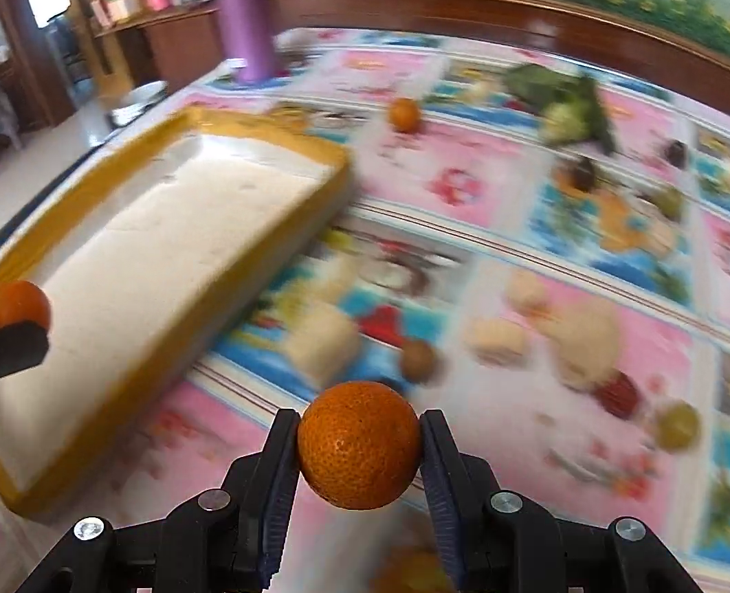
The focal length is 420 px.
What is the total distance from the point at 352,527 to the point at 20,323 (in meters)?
0.163

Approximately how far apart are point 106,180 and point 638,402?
39.5 centimetres

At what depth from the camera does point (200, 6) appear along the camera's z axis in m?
1.216

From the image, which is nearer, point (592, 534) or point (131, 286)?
point (592, 534)

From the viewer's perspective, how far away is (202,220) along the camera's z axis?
0.970 feet

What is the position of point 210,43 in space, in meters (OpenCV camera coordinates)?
(-0.558, -0.935, 1.278)

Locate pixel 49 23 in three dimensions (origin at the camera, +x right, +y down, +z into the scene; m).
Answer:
(-3.128, -2.800, 2.671)

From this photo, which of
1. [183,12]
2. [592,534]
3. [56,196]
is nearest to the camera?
[592,534]

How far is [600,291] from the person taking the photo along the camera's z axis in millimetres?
226

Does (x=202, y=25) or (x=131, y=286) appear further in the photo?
(x=202, y=25)

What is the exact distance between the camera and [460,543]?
0.215ft

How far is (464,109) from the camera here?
380mm

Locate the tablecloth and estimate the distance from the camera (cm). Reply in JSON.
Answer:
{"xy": [599, 280], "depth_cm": 23.2}

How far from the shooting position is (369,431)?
3.89 inches

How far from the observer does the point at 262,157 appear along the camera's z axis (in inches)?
12.59

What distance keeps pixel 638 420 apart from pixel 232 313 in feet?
0.732

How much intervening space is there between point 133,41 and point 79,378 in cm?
218.8

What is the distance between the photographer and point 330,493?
97 mm
